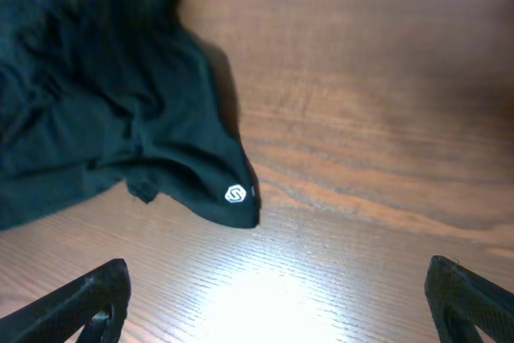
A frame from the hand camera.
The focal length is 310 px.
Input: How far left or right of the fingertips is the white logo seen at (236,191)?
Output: Left by 37 mm.
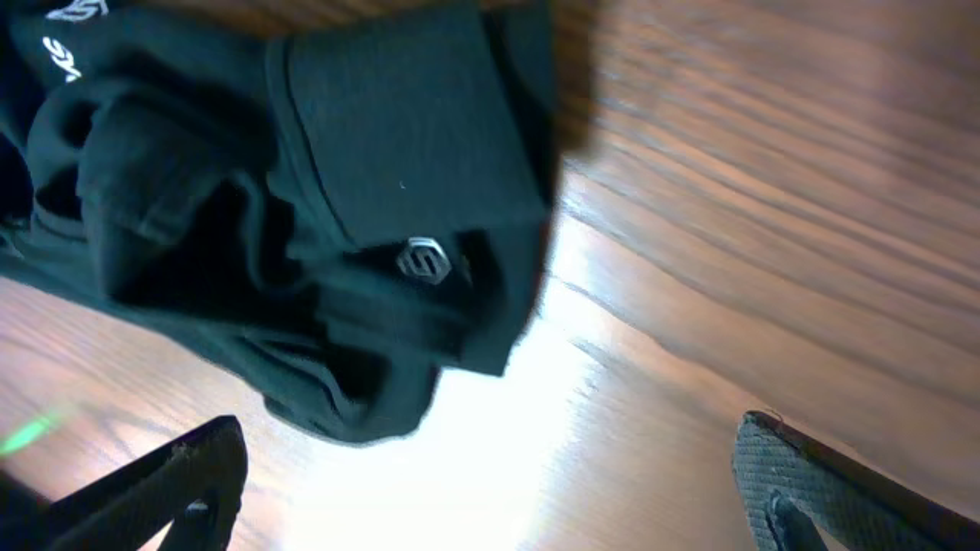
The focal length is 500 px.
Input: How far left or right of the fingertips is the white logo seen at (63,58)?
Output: Left by 157 mm.
